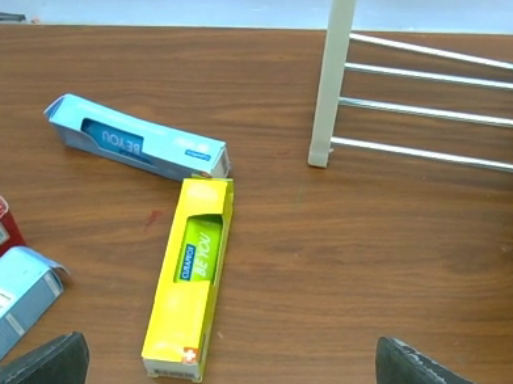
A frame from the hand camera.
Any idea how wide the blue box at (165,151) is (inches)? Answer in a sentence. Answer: It measures about 1.7 in.
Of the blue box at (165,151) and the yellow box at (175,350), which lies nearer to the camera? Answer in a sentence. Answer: The yellow box is closest.
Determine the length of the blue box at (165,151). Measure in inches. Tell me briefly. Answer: around 6.8 in
